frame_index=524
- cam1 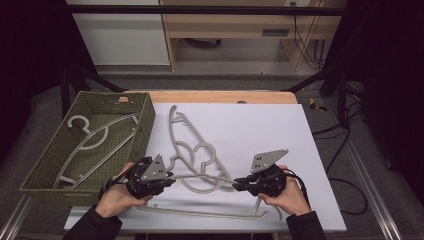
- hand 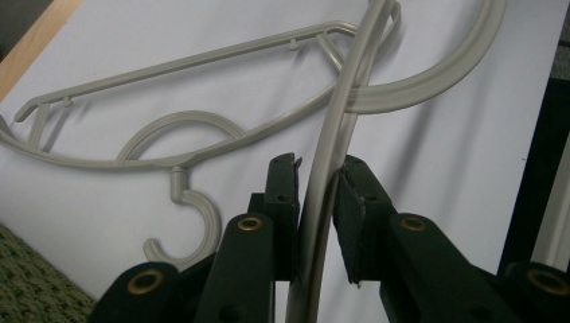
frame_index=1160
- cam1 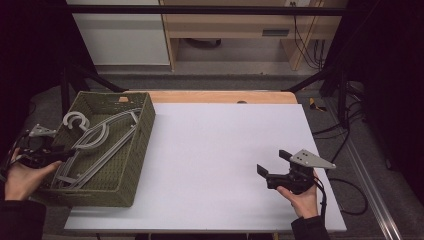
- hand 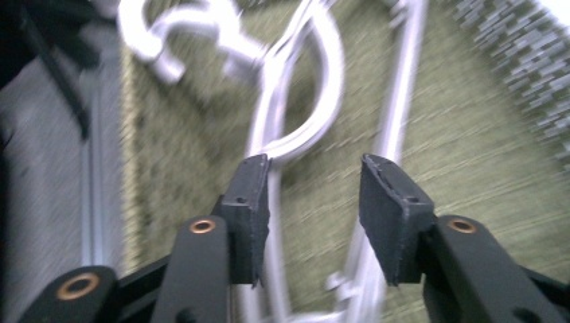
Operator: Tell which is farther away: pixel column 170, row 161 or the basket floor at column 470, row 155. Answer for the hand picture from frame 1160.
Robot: the basket floor at column 470, row 155
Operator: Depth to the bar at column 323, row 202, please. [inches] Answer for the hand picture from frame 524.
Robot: approximately 3.5 in
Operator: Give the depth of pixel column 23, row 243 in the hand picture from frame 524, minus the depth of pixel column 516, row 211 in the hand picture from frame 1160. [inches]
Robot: 2.0 in
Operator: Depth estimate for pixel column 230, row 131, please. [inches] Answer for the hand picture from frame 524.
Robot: approximately 9.7 in
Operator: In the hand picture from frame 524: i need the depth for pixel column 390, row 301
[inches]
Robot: approximately 2.8 in
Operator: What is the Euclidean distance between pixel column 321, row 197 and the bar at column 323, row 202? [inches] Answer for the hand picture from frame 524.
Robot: approximately 0.1 in
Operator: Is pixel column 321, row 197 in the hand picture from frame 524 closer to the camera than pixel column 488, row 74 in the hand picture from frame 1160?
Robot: yes
